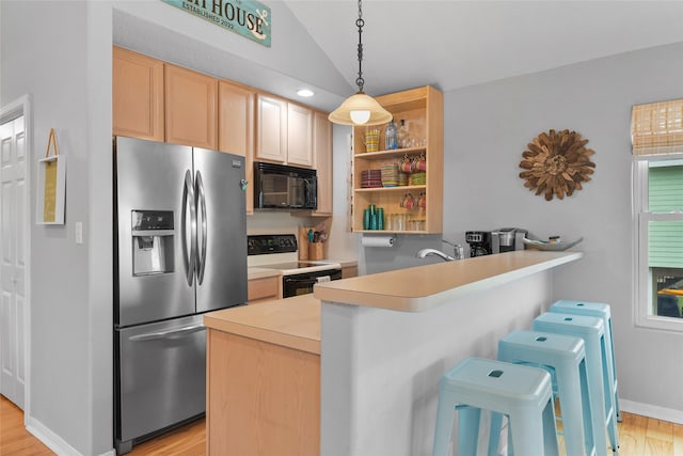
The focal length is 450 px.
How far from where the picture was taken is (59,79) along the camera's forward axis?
2436mm

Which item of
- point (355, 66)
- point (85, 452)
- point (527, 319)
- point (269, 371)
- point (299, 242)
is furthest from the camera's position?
point (299, 242)

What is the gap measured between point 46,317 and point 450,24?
3192 mm

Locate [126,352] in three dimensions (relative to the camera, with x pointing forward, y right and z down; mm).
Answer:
(2396, -1157, 672)

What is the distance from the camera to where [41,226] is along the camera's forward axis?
265 centimetres

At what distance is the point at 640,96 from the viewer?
9.30 ft

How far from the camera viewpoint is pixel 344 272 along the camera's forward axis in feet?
13.3

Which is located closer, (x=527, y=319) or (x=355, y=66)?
(x=527, y=319)

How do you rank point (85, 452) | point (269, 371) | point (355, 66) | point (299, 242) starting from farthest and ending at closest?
1. point (299, 242)
2. point (355, 66)
3. point (85, 452)
4. point (269, 371)

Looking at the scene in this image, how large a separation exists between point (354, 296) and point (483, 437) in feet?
4.43

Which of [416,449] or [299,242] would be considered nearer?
[416,449]

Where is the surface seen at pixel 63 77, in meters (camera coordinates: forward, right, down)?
(2.40, -1.50, -0.81)

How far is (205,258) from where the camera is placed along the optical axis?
2.78m

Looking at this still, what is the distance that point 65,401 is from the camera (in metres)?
2.43

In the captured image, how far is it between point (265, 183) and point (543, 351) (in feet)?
8.11

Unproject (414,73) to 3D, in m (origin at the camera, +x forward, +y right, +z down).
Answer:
(3.60, 0.59, -1.25)

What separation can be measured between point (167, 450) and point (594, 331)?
2.29 m

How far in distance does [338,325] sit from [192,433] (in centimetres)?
194

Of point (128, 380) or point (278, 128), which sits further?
point (278, 128)

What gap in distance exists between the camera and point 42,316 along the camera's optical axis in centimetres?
265

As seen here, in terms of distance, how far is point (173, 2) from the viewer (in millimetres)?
2590

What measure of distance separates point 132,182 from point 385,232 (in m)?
2.06

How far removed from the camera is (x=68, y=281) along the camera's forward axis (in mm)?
2393
